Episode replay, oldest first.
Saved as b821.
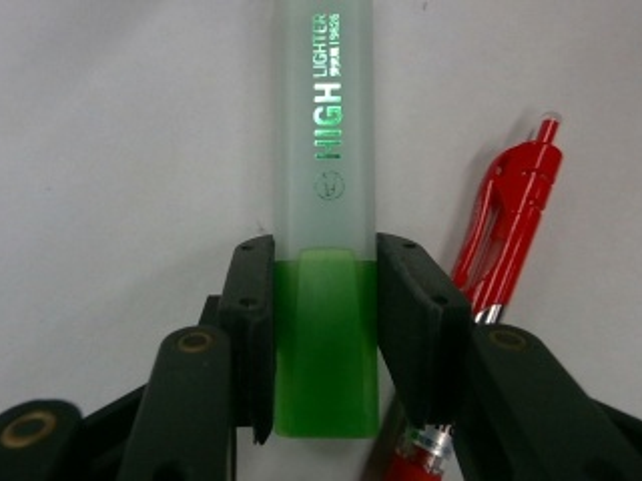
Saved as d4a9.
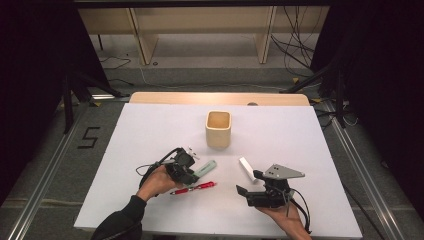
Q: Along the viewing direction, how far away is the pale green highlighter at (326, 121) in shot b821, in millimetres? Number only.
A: 89
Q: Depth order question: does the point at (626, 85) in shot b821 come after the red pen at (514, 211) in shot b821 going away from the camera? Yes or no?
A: Yes.
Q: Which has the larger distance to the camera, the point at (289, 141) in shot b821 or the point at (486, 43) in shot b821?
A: point at (486, 43) in shot b821
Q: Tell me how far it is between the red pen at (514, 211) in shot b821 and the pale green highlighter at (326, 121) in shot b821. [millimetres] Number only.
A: 55
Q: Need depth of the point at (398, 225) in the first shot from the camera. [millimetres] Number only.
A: 119
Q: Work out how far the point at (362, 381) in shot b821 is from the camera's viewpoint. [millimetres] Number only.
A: 85
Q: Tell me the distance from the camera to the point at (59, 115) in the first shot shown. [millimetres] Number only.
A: 112
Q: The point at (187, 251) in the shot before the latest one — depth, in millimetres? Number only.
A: 111
